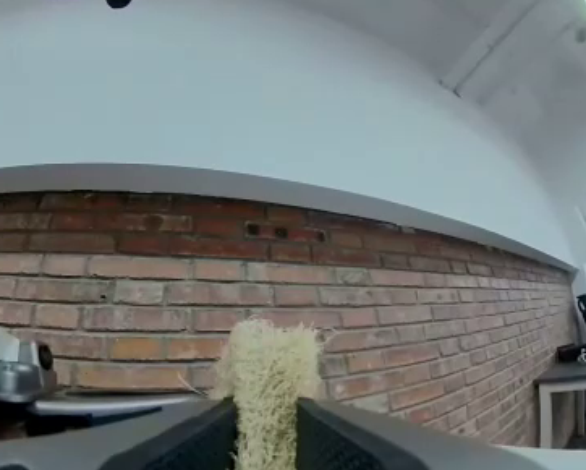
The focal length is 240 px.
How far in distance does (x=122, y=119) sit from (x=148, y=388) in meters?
0.590

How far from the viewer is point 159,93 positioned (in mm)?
550

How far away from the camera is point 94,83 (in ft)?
1.655

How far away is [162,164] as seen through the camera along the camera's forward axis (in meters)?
0.451

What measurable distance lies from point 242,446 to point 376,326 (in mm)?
612

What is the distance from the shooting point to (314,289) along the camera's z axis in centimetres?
60.2

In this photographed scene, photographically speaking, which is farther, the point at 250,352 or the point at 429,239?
the point at 429,239

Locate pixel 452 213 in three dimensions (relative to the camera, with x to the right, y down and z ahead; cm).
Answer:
(53.4, -8.7, 76.9)

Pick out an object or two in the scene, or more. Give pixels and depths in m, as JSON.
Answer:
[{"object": "sponge", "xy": [269, 368], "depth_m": 0.100}]

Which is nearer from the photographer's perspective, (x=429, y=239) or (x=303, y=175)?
(x=303, y=175)

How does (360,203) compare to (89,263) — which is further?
(360,203)

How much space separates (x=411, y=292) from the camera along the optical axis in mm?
727

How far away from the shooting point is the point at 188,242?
537 mm

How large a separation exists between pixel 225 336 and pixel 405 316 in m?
0.522

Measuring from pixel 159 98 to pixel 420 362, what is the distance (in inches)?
39.71

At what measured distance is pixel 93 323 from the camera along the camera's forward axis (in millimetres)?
377

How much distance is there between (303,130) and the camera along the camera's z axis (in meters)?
0.652

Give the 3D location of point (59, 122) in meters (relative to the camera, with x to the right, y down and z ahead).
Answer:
(-0.528, -0.292, 0.414)
